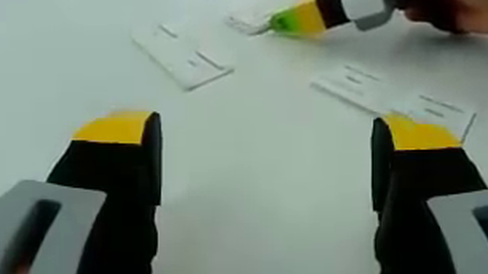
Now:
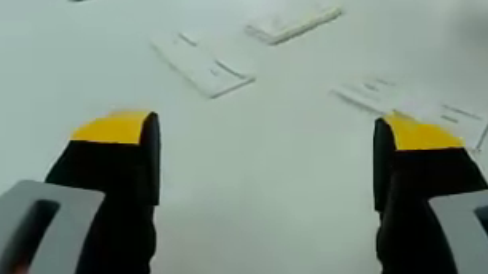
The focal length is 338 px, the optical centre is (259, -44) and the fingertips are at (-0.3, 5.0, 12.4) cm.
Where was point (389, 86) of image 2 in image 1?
[372, 79]
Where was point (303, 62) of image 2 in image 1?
[283, 54]
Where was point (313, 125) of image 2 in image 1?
[293, 117]
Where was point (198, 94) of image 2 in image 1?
[176, 86]
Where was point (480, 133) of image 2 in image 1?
[465, 126]
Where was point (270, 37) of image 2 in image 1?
[250, 28]
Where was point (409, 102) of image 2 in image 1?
[393, 95]
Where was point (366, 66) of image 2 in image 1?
[347, 58]
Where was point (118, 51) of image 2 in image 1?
[101, 43]
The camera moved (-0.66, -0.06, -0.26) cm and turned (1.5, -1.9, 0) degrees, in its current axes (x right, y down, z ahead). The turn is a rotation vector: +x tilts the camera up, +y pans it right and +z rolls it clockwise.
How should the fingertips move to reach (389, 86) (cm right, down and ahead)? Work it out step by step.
In image 1: (372, 79)
Lens distortion: too large to triangulate
Depth: about 21.9 cm
Right of the camera: about 9.4 cm
Down from the camera: about 9.4 cm
Offset = (right, down, depth) - fingertips = (9.4, 9.4, 21.9) - (-0.3, 5.0, 12.4) = (9.7, 4.4, 9.5) cm
If I closed now, would that point be between the fingertips? no
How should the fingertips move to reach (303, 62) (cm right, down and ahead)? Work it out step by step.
In image 1: (283, 54)
Lens distortion: small
With the camera's turn undone = (283, 54) rotated by (-1.5, 1.9, 0) degrees = (295, 64)
Parallax in x = 295 - 303 = -8 px, too small to triangulate
Depth: about 26.2 cm
Right of the camera: about 3.6 cm
Down from the camera: about 8.6 cm
Offset = (right, down, depth) - fingertips = (3.6, 8.6, 26.2) - (-0.3, 5.0, 12.4) = (3.9, 3.6, 13.8) cm
If I closed now, would that point be between the fingertips? no
